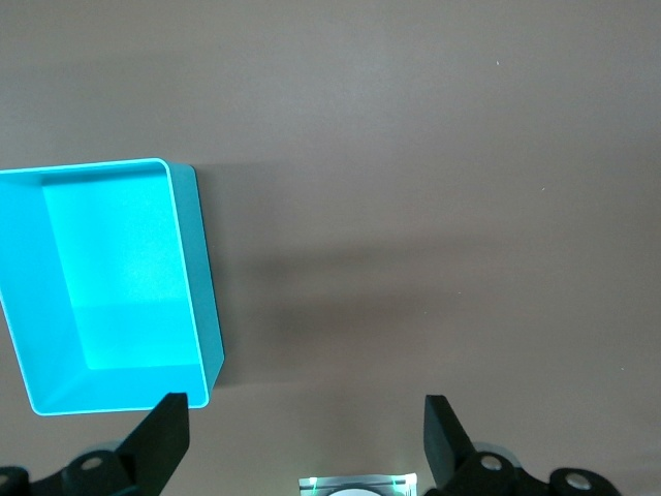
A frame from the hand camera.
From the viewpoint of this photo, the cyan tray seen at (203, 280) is 54.3 cm away.
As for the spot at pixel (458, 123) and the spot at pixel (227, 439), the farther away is the spot at pixel (227, 439).
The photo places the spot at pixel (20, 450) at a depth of 66.9 cm.
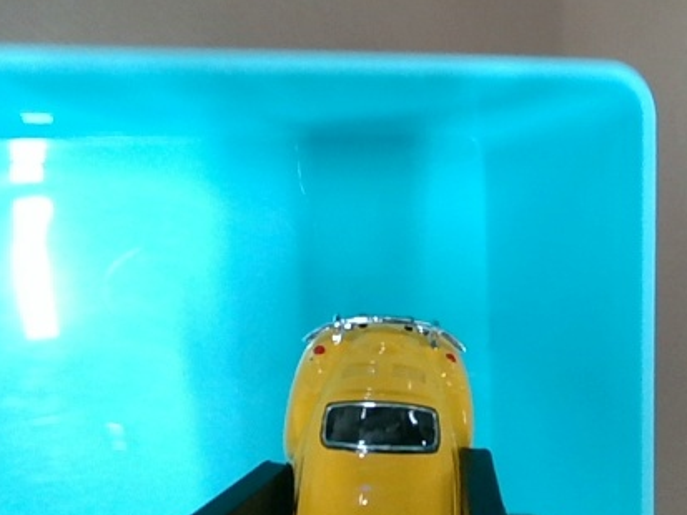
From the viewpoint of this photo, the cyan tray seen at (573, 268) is 20.4 cm away.
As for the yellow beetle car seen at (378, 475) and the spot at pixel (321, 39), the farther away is the spot at pixel (321, 39).
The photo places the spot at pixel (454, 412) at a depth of 15.2 cm.
